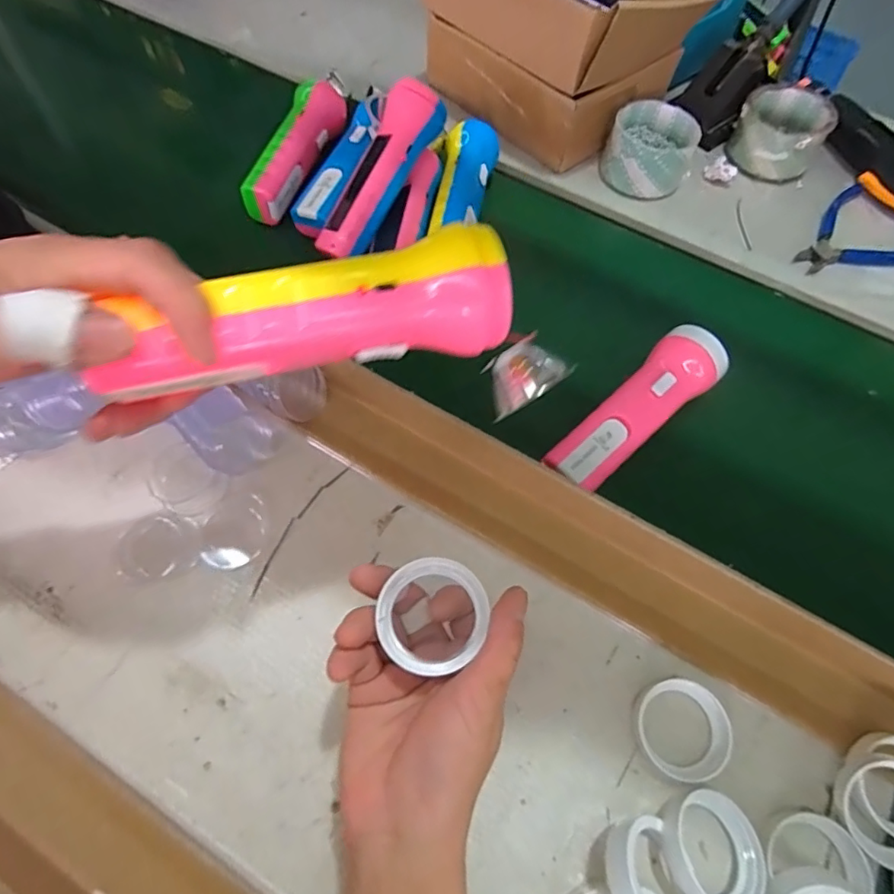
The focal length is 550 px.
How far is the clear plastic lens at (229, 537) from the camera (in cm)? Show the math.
Edge pixels: (233, 496), (233, 571)
Physical size ≈ 5.1 cm
Apparent size = 571 - 496 = 75 px
Depth = focal length × physical size / apparent size = 550 × 5.1 / 75 = 37.4 cm
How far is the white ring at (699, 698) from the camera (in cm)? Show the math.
Edge pixels: (682, 679), (683, 783)
Physical size ≈ 6.2 cm
Apparent size = √((683 - 682)² + (783 - 679)²) = 104 px
Depth = focal length × physical size / apparent size = 550 × 6.2 / 104 = 32.8 cm
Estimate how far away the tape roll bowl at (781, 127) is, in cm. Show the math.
Edge pixels: (804, 87), (757, 179)
Physical size ≈ 10.9 cm
Apparent size = √((804 - 757)² + (179 - 87)²) = 103 px
Depth = focal length × physical size / apparent size = 550 × 10.9 / 103 = 58.2 cm
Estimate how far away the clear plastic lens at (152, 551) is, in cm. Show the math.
Edge pixels: (116, 547), (198, 547)
Physical size ≈ 5.5 cm
Apparent size = 198 - 116 = 82 px
Depth = focal length × physical size / apparent size = 550 × 5.5 / 82 = 36.9 cm
